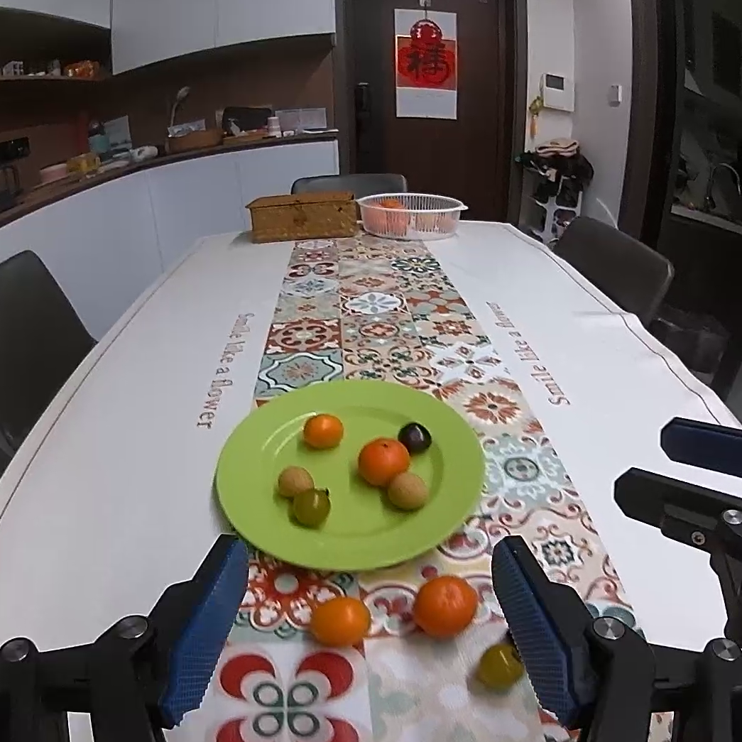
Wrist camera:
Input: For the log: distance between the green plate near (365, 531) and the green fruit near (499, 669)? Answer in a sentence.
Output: The distance is about 140 millimetres.
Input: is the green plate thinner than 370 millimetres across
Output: Yes.
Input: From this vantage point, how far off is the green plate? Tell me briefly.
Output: Somewhere near 314 millimetres.
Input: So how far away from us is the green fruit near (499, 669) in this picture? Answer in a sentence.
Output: I'd say 214 millimetres.
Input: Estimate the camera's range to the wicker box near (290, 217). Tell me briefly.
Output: Close to 933 millimetres.
